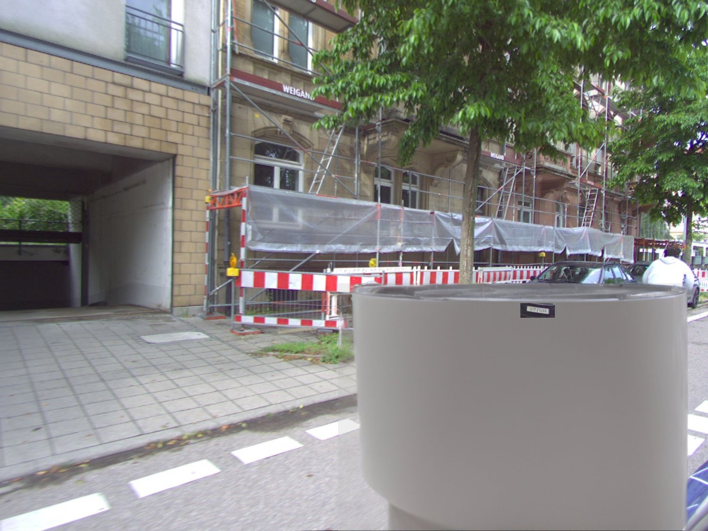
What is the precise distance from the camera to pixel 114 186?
12.0 meters

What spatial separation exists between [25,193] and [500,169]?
1790 centimetres

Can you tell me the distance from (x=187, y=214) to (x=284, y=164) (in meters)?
2.69

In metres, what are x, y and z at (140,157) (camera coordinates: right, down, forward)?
(-4.20, -2.05, 8.61)

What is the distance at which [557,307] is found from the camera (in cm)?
925

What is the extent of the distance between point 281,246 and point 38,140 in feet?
14.5

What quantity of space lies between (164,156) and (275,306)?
3.69 meters

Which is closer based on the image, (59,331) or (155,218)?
(59,331)

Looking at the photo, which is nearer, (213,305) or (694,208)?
(213,305)

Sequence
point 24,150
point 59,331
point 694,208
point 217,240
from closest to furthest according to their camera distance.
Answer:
point 59,331
point 217,240
point 24,150
point 694,208

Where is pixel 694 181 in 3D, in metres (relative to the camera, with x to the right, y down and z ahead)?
(11.77, -2.80, 15.24)

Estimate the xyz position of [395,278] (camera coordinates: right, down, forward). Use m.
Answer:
(0.78, 0.23, 8.21)

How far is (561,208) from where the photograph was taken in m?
19.8

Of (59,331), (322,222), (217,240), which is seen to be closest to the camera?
(59,331)

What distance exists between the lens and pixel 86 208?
15.2 meters

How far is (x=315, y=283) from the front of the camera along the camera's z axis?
7200mm

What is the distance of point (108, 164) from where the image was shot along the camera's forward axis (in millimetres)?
11887

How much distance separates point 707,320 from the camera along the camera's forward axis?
452 inches

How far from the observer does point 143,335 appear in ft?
22.3

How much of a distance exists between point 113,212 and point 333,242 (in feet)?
24.0

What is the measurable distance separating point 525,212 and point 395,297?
8.80 m

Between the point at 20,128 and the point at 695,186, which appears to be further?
the point at 695,186

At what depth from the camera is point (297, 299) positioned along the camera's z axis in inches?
398
